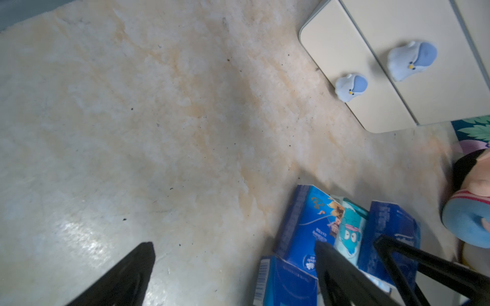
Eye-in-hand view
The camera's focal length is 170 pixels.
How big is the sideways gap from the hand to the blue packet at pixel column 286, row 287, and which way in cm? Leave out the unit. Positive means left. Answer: -4.3
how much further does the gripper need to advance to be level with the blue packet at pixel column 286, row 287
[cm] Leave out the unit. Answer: 2.1
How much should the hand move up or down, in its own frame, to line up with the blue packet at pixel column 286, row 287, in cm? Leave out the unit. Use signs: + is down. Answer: 7.6
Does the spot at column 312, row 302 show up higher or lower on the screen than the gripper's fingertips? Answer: lower
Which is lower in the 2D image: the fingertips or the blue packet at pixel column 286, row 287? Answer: the blue packet at pixel column 286, row 287
